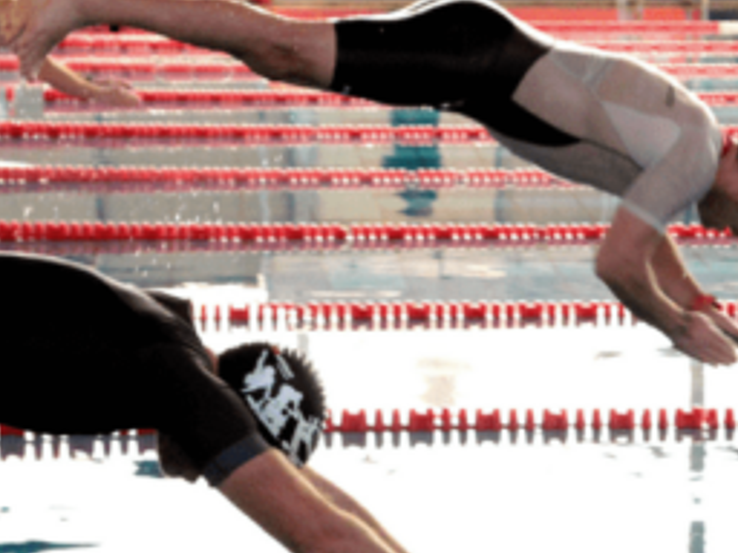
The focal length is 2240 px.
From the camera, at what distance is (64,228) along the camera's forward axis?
825 cm

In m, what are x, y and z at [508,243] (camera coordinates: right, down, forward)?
(0.52, -0.12, 8.38)

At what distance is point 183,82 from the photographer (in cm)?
1333

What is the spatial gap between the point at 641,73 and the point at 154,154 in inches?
229

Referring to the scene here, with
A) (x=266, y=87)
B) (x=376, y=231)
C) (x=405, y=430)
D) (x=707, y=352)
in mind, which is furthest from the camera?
(x=266, y=87)

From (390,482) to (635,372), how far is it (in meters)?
1.29

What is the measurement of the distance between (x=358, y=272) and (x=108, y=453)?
241 cm

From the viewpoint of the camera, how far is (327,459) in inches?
215

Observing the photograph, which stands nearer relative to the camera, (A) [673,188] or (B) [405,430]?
(A) [673,188]

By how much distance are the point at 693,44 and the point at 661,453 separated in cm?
975

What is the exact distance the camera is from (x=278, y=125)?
38.4 ft

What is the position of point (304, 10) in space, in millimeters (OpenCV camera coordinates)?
(-486, -2001, 16840)

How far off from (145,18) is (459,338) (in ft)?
6.83

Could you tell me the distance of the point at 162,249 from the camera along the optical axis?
810 centimetres

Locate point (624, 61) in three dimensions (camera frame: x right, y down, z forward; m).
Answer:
(0.56, -0.47, 4.90)

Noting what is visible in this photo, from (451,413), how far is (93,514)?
1.12m

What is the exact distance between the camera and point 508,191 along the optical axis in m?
9.61

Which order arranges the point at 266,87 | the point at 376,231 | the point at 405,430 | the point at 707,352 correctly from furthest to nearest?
the point at 266,87 → the point at 376,231 → the point at 405,430 → the point at 707,352

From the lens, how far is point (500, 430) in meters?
5.73

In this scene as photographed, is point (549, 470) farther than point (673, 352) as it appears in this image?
No

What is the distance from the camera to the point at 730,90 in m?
12.6

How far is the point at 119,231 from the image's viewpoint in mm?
8305
